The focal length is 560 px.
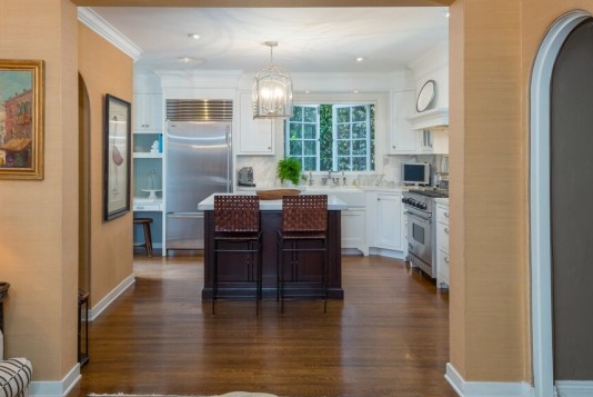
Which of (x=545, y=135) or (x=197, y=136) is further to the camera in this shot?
(x=197, y=136)

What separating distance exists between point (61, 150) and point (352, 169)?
6.27 meters

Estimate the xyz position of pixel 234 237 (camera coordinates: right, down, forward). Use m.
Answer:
(-0.59, 0.37, 5.35)

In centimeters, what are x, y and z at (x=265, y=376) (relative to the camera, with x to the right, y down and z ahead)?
(-20, 118, 366)

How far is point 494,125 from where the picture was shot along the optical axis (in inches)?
133

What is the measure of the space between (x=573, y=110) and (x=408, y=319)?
2457 millimetres

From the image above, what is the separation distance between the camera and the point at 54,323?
3317 millimetres

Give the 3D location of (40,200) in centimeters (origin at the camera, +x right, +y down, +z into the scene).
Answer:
(-154, 1, 331)

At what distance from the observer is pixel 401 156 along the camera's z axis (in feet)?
29.3

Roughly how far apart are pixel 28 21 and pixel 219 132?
5.20 metres

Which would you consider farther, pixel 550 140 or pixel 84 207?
pixel 84 207

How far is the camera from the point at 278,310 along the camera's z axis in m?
5.35

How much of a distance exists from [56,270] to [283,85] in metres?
3.82

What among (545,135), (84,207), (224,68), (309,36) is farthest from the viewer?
(224,68)

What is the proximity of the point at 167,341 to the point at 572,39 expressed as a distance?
3437 millimetres

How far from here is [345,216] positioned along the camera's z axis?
28.3ft

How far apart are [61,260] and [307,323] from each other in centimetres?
234

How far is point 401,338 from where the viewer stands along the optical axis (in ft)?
14.8

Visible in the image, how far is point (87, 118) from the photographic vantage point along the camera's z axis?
16.4ft

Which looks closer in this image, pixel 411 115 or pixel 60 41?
pixel 60 41

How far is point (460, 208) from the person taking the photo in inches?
136

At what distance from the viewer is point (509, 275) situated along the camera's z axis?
3.39m

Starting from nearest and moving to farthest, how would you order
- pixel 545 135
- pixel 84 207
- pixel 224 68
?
1. pixel 545 135
2. pixel 84 207
3. pixel 224 68
